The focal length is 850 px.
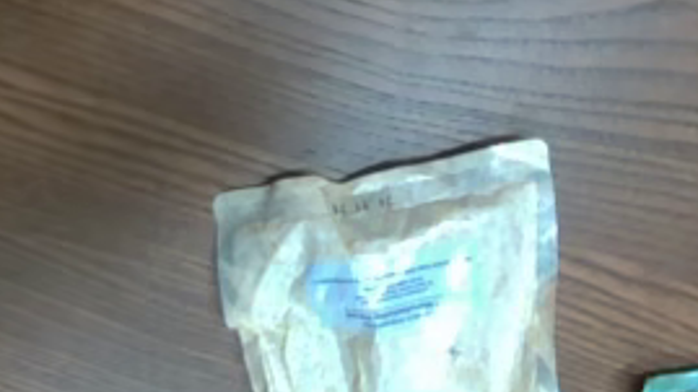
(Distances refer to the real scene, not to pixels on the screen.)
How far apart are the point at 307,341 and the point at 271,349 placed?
0.017 m

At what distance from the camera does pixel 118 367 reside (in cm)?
38.4

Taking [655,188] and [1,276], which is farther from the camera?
[655,188]

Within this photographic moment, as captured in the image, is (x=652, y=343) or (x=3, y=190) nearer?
(x=3, y=190)

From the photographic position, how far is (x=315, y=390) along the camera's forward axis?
373 mm

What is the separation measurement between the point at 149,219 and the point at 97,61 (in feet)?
0.240

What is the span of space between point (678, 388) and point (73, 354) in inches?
10.99

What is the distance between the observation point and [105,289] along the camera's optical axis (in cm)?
37.7

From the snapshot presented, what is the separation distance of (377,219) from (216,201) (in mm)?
72

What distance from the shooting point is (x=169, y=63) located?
362mm

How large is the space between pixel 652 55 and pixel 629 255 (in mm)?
93

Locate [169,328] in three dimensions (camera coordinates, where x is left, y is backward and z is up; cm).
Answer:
(8.2, -38.3, -6.0)

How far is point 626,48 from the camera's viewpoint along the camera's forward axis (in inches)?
15.13

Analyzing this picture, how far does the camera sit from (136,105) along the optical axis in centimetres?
36.4

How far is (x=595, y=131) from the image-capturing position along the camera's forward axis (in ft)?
1.278

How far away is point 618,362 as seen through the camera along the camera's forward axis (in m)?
0.412

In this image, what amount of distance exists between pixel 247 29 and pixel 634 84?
0.177 meters

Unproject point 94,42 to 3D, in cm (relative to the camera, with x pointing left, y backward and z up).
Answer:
(11.0, -35.7, 6.6)

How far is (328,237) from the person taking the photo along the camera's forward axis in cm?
35.9

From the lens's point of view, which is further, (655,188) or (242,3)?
(655,188)

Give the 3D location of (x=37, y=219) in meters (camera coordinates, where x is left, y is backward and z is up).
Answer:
(0.138, -0.368, -0.010)
